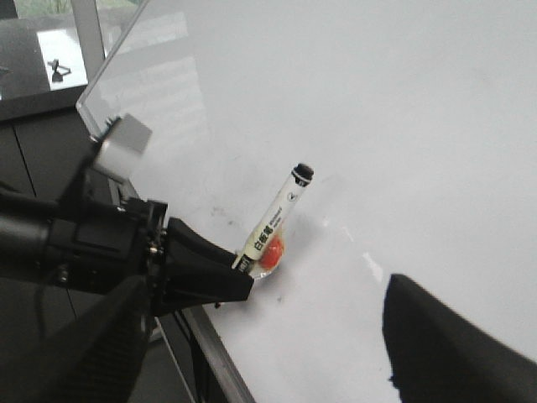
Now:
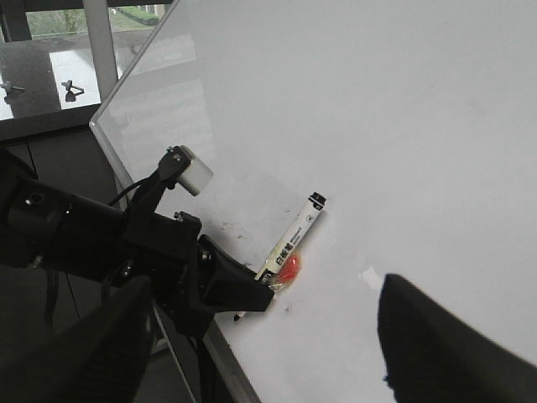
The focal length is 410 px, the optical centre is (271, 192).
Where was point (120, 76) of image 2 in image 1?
[107, 55]
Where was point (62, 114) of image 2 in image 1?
[48, 95]
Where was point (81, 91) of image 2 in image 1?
[68, 71]
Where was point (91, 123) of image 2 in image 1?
[78, 105]
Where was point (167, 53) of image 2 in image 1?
[155, 30]
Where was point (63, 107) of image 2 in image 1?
[49, 88]
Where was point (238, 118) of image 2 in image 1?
[229, 98]
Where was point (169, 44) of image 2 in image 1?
[158, 21]
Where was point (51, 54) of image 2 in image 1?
[38, 33]
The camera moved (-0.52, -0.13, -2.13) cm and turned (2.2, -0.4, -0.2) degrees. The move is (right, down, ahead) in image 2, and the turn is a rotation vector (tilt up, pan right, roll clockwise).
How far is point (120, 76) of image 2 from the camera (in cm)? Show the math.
In image 1: (107, 55)
Lens distortion: small
Corrected for the turn = (107, 55) rotated by (-2.2, 0.4, 0.2) degrees = (113, 72)
Parallax in x = 113 - 120 = -7 px, too small to triangulate
Depth: about 79.4 cm
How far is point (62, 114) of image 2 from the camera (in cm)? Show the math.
In image 1: (48, 95)
Lens distortion: small
Corrected for the turn = (48, 95) rotated by (-2.2, 0.4, 0.2) degrees = (54, 111)
Parallax in x = 54 - 62 = -8 px, too small to triangulate
Depth: about 85.6 cm
